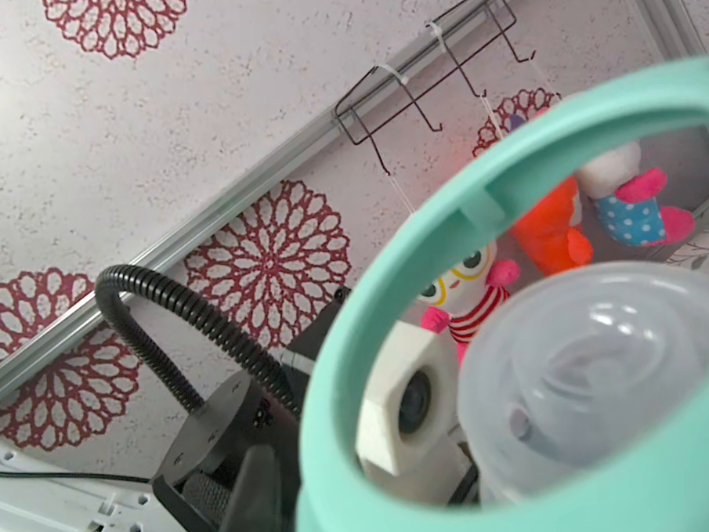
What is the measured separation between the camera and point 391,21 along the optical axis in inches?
24.05

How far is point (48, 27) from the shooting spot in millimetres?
514

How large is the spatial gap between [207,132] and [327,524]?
0.563 meters

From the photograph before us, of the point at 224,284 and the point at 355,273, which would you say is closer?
the point at 224,284

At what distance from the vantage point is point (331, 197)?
0.650 metres

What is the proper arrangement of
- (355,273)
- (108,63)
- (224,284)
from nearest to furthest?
(108,63), (224,284), (355,273)

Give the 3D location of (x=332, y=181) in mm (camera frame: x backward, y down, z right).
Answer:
(-645, -101, -30)

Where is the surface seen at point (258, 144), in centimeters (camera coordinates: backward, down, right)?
(-60.6, -13.7, -11.6)

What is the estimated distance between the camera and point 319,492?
86 millimetres

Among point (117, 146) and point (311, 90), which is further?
point (311, 90)

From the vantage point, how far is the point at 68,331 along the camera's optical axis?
1.912ft

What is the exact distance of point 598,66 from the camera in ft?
2.274

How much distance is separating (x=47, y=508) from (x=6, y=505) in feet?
0.075

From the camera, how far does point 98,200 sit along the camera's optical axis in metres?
0.574

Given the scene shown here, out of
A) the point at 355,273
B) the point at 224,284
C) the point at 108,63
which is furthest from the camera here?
the point at 355,273

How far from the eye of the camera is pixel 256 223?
2.079 feet

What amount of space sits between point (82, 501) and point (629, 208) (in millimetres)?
612

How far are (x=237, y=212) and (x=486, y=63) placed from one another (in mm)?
349

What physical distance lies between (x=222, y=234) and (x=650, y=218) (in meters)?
0.501

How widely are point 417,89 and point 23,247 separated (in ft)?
1.607

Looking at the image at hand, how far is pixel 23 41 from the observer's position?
0.511 metres

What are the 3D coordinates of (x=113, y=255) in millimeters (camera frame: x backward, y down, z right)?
(-595, -14, -283)

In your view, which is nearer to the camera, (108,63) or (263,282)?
(108,63)
